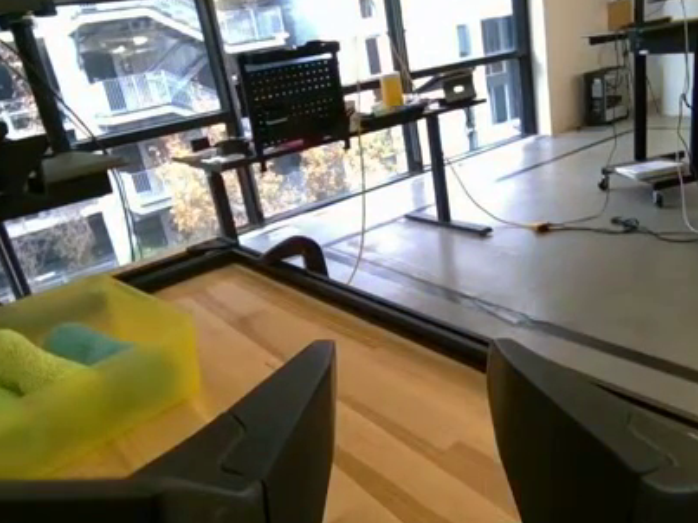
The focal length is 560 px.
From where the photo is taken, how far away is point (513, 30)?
5.077 meters

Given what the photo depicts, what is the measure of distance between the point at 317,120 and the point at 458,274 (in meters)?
1.070

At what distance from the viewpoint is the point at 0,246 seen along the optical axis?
2.829m

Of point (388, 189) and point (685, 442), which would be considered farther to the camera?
point (388, 189)

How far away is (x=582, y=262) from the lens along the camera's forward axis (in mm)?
2814

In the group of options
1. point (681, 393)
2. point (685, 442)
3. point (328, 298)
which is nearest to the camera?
point (685, 442)

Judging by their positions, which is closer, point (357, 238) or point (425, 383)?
point (425, 383)

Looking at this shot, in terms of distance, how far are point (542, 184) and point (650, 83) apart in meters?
1.146

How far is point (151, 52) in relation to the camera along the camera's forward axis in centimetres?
346.0

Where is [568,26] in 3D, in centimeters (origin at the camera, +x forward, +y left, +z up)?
(501.7, -197.7, 211.0)

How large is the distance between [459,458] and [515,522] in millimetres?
59

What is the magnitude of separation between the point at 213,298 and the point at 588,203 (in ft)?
11.238

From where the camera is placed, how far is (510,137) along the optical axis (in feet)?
17.403

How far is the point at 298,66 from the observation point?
2508 millimetres

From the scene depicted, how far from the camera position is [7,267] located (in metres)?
2.888

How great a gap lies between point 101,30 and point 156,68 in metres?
0.359

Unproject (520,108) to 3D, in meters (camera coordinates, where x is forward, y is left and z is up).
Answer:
(5.284, -1.617, 1.446)

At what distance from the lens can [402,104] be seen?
115.93 inches

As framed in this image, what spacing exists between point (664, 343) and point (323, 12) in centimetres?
330.1

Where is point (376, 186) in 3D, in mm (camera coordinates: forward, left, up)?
(4553, -224, 607)

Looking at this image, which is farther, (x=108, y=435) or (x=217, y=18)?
(x=217, y=18)

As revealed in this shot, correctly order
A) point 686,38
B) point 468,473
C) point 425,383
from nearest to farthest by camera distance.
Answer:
point 468,473
point 425,383
point 686,38

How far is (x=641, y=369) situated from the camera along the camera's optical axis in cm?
190.0
